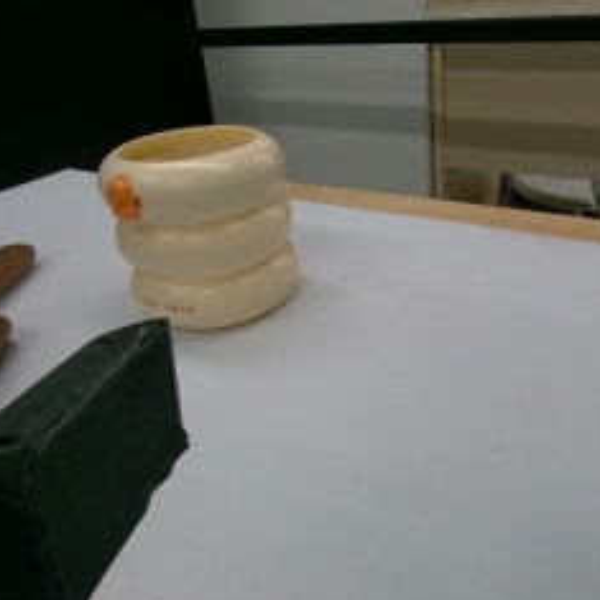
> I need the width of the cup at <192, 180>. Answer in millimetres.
96
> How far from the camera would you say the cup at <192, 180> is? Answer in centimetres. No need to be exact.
28
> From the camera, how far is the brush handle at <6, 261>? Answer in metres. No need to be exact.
0.39
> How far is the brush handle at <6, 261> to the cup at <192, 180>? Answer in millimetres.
206
